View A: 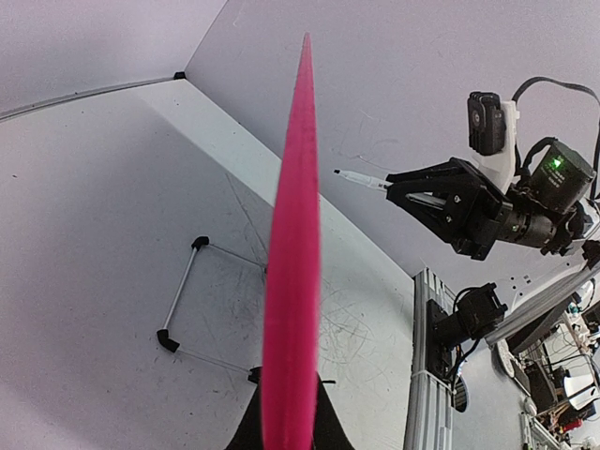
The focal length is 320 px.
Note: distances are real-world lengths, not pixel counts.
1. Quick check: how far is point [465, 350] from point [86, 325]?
roughly 0.657 m
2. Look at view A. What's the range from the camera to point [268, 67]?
That's 0.628 m.
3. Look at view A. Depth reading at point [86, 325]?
Around 0.238 m.
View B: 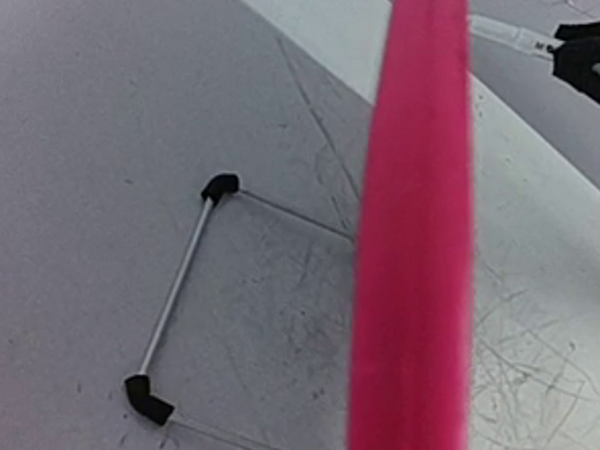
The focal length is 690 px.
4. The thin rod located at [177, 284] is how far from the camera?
Roughly 0.355 m from the viewpoint.
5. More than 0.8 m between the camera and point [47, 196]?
no
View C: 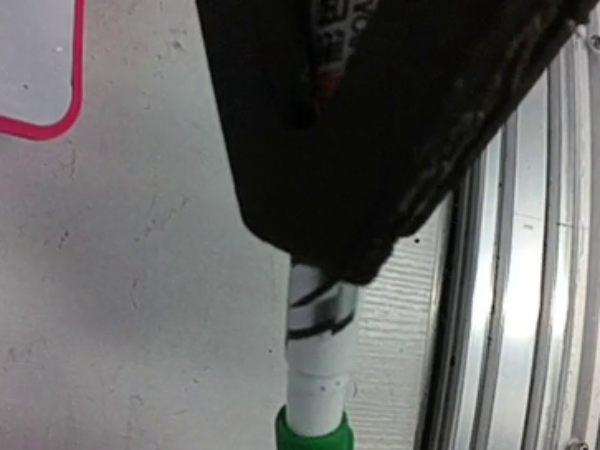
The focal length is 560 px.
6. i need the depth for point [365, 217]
It's about 0.053 m away.
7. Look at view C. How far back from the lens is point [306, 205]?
Point [306, 205] sits about 0.057 m away.
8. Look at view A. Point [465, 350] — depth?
Point [465, 350] sits about 0.558 m away.
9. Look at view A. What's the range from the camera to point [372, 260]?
The depth is 0.634 m.
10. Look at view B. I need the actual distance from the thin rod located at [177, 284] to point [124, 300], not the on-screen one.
It comes to 0.031 m.
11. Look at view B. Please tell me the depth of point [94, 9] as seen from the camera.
It's 0.434 m away.
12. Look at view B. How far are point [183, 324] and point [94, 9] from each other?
About 0.224 m, straight-line.
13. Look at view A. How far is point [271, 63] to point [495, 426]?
The distance is about 0.936 m.
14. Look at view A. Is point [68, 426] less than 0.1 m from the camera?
no
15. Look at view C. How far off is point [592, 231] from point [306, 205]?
Estimated: 0.280 m.
